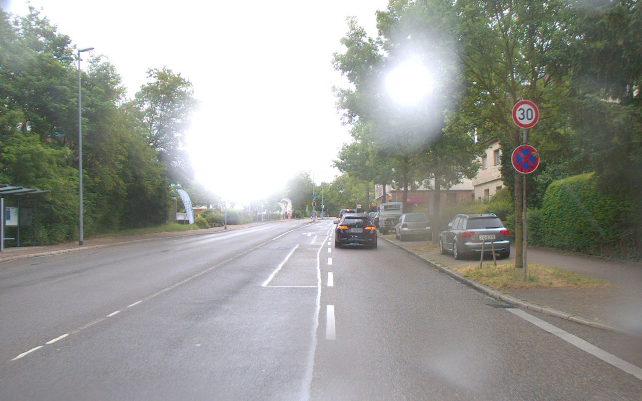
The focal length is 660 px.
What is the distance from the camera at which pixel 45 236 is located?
35.7 meters

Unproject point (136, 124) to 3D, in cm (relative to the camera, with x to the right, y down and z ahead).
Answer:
(-1423, -561, 5182)

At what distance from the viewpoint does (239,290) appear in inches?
508

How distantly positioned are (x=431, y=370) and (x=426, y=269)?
1188cm

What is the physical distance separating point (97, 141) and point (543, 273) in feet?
111

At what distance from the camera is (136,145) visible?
45.7 meters

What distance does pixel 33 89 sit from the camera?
40100 millimetres

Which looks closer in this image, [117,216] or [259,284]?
[259,284]

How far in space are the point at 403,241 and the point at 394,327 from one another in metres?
25.0

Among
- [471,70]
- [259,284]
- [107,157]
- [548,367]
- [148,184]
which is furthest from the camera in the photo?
[148,184]

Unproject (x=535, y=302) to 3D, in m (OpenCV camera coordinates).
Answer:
(3.76, 1.70, 11.36)

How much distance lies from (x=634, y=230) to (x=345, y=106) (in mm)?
16301

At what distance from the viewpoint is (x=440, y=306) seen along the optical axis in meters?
11.2

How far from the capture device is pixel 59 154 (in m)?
36.2

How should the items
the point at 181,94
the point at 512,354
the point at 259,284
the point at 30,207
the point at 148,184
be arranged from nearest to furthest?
the point at 512,354, the point at 259,284, the point at 30,207, the point at 148,184, the point at 181,94

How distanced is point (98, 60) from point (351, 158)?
1991 cm

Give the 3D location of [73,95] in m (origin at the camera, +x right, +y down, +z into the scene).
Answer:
(-14.64, -5.90, 39.98)

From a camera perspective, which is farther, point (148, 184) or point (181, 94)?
point (181, 94)

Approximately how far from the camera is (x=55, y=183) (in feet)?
117

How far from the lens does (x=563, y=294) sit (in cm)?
1189

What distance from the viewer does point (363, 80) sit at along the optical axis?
90.7 ft

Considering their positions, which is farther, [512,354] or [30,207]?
[30,207]

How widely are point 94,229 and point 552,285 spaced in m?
37.3
